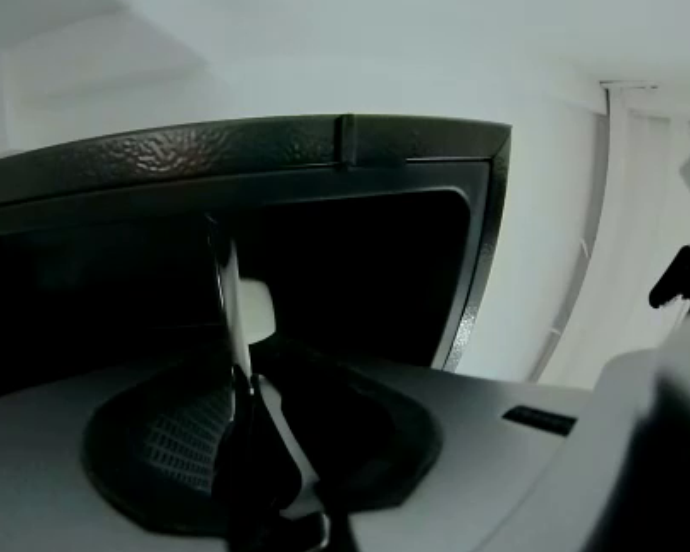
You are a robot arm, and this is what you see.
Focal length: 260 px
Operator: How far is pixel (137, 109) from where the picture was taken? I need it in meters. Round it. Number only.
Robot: 0.30
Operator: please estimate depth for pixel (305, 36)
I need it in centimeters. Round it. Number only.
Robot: 36
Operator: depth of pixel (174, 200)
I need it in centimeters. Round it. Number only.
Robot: 8
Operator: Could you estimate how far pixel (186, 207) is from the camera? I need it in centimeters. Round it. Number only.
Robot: 8
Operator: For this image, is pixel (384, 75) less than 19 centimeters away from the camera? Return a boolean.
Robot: False
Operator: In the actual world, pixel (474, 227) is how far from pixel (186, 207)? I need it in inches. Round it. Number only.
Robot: 5
